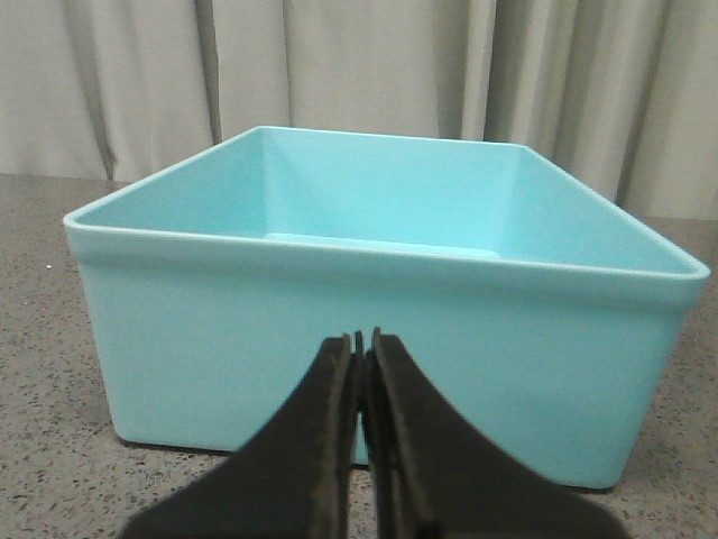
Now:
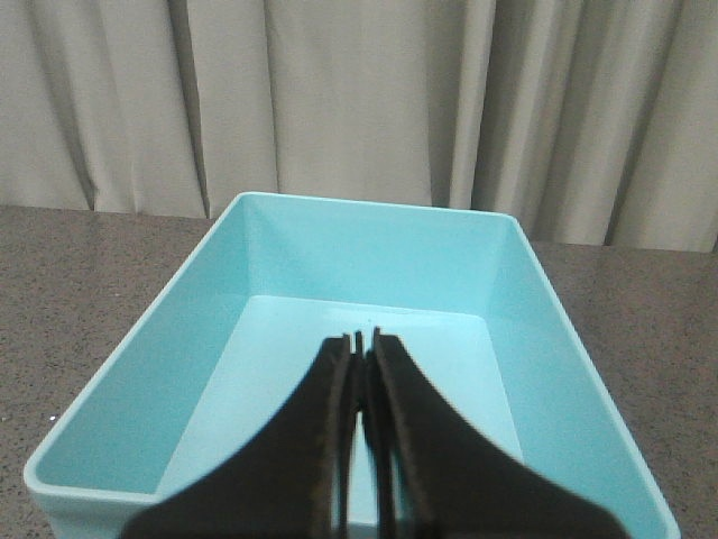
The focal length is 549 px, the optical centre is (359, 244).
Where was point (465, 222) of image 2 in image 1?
[477, 153]
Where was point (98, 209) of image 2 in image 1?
[116, 179]
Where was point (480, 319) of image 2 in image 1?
[496, 255]
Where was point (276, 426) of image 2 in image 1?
on the gripper
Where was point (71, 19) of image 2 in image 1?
out of view
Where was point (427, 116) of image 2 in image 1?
[437, 83]
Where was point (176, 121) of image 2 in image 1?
[195, 89]
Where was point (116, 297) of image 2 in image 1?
hidden
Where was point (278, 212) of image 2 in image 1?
[295, 146]
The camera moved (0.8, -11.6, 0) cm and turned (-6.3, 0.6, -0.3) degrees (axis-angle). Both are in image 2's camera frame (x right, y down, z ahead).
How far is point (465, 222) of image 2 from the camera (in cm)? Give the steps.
Match in image 1: (477, 153)
Lens distortion: small
With the camera's turn undone = (477, 153) rotated by (6.3, -0.6, 0.3) degrees = (474, 90)
Shift in y = 90 − 222 = -132 px
Pixels from centre = 90 − 244 = -154 px
Depth = (focal length × move down − pixels from centre × move ahead) / shift = (549 × (-11.6) − (-154) × 0) / (-132) = (-6368.4 − 0) / (-132) = -6368.4 / (-132) = 48.2 cm
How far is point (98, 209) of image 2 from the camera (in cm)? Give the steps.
Match in image 1: (116, 179)
Lens distortion: small
With the camera's turn undone = (116, 179) rotated by (6.3, -0.6, 0.3) degrees = (105, 115)
Shift in y = 115 − 209 = -94 px
Pixels from centre = 115 − 244 = -129 px
Depth = (focal length × move down − pixels from centre × move ahead) / shift = (549 × (-11.6) − (-129) × 0) / (-94) = (-6368.4 − 0) / (-94) = -6368.4 / (-94) = 67.7 cm
